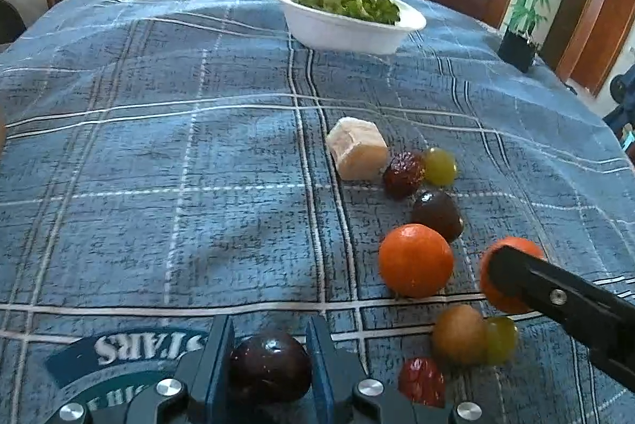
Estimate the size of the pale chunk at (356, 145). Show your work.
Physical size ≈ 3.7 cm
Edges: (346, 117), (370, 180)
Size in pixels = sqrt((370 - 346)^2 + (180 - 117)^2) = 67 px
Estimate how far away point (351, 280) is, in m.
0.15
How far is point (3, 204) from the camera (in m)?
0.16
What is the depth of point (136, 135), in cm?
19.2
